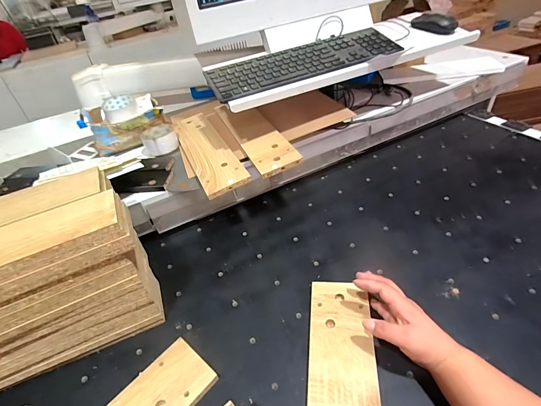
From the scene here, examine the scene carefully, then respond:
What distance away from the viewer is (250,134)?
28.16 inches

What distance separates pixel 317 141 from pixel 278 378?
51.1 cm

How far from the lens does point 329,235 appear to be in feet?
2.10

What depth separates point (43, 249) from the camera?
0.38 meters

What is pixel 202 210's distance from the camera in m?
0.69

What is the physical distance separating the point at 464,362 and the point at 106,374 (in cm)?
49.1

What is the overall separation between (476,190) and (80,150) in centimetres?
95.1

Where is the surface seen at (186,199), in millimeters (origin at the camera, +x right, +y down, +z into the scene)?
(-175, -6, 657)

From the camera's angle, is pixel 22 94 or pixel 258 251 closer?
pixel 258 251

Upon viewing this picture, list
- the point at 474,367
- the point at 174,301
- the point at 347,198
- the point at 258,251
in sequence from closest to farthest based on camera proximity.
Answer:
the point at 474,367 → the point at 174,301 → the point at 258,251 → the point at 347,198

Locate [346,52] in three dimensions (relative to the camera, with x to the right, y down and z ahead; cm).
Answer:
(16.7, -33.2, 69.8)

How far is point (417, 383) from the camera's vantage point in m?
0.41

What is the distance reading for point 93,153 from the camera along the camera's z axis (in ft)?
2.64

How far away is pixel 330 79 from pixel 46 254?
1.916ft

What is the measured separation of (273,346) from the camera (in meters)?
0.47

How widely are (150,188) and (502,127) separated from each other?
92.3cm

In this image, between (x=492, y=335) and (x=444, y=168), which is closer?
(x=492, y=335)

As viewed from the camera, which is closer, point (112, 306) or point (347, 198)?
point (112, 306)

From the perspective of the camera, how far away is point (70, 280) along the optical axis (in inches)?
16.54

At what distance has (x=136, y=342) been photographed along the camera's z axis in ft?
1.67

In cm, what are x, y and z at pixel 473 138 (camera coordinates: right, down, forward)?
(53.3, -17.0, 83.4)

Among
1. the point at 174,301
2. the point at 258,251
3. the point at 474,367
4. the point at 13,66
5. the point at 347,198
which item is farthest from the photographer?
the point at 13,66

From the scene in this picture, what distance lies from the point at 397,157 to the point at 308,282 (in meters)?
0.46
